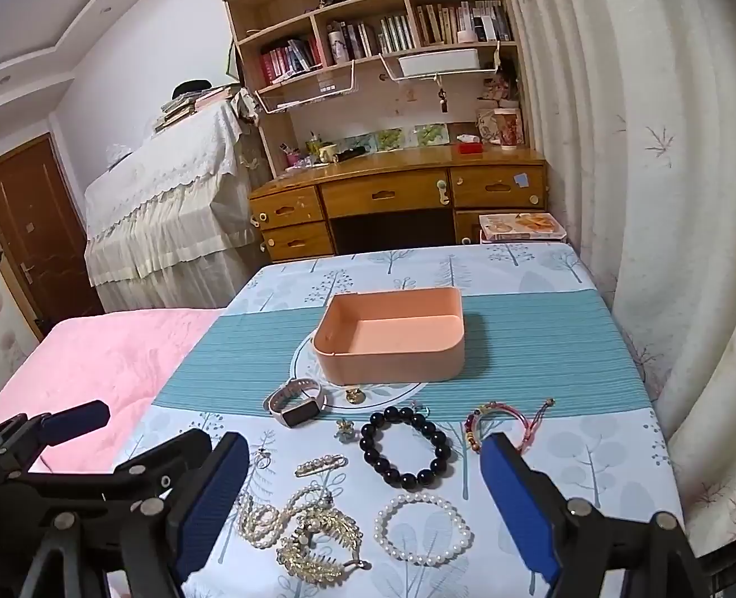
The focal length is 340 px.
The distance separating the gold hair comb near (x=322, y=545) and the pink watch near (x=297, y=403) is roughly 7 inches.
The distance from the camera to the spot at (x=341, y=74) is 54 inches.
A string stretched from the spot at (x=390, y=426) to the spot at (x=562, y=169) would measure 41 inches.
